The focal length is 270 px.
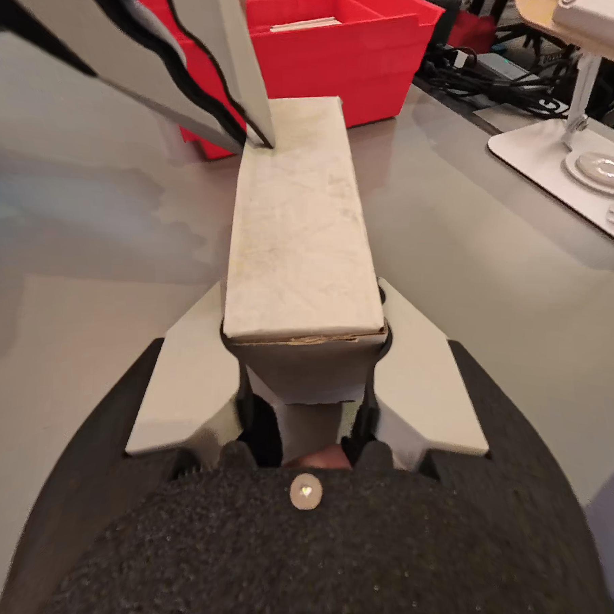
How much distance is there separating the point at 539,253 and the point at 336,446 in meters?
0.26

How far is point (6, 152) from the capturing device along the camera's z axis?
0.974 feet

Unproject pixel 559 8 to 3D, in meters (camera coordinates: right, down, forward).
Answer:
(0.207, -0.245, 0.216)

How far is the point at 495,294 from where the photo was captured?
226 millimetres

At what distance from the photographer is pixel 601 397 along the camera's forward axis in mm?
185

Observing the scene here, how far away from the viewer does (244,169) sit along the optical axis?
0.390 ft

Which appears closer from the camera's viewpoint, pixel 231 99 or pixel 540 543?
pixel 540 543

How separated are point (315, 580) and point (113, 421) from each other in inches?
2.20

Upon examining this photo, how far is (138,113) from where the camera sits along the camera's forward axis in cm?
34.9

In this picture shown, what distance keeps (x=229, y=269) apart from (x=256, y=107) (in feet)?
0.24

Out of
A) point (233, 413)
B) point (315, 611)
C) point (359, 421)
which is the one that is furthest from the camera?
point (359, 421)

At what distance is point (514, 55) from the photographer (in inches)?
85.24

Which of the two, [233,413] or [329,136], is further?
[329,136]

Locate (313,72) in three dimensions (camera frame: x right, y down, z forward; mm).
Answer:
(6, -234, 268)

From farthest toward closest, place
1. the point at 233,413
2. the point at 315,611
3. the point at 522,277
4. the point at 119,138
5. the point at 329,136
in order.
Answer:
the point at 119,138 > the point at 522,277 > the point at 329,136 > the point at 233,413 > the point at 315,611

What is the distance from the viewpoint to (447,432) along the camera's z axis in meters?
0.06

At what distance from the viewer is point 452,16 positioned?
396mm

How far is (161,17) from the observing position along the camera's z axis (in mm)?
330

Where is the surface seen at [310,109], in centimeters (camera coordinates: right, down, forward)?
(0.2, -10.4, 14.2)

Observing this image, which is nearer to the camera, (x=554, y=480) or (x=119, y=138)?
(x=554, y=480)

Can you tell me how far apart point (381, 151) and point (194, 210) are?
229 millimetres

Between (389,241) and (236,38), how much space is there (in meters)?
0.19

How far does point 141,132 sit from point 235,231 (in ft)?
1.10
